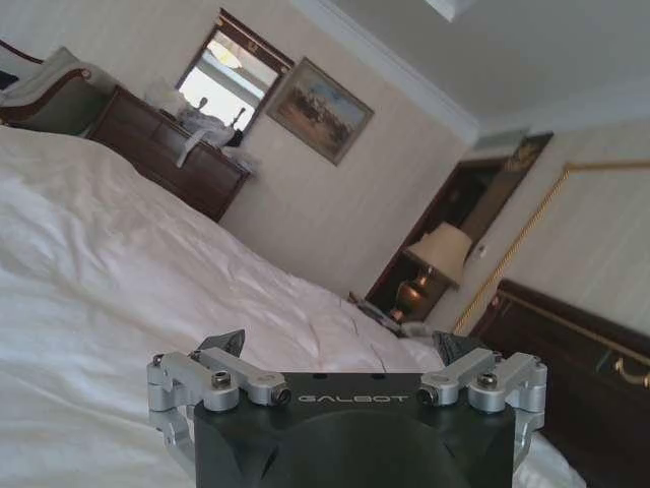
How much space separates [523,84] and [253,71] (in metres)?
2.200

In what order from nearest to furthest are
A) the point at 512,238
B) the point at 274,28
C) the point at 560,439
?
the point at 560,439, the point at 512,238, the point at 274,28

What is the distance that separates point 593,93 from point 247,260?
2469 mm

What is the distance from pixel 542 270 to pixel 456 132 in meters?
2.185

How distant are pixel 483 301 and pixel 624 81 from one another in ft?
4.980

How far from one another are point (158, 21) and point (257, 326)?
3.475 metres

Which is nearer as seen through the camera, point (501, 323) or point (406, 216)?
point (501, 323)

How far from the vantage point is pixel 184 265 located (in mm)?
975

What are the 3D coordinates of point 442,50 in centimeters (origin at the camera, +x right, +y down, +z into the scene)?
(97.0, -155.1, 313.4)

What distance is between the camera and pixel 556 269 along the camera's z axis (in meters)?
2.016

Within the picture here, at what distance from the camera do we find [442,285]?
2732 millimetres

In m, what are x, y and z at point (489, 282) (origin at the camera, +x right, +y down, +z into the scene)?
(1.037, 0.222, 2.432)

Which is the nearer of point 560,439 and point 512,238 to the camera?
point 560,439

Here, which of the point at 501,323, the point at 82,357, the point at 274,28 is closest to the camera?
the point at 82,357

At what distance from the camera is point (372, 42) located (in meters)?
3.616

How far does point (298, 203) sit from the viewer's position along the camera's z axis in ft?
12.448

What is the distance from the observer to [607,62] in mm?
2247

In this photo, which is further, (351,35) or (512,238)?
(351,35)

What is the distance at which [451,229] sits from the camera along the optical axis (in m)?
2.593

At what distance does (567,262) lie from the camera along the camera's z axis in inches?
78.05

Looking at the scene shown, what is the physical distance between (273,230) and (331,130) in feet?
3.542

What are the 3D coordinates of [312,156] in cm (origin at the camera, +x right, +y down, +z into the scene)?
(-7.1, -84.4, 373.8)

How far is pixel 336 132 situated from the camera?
3719 millimetres
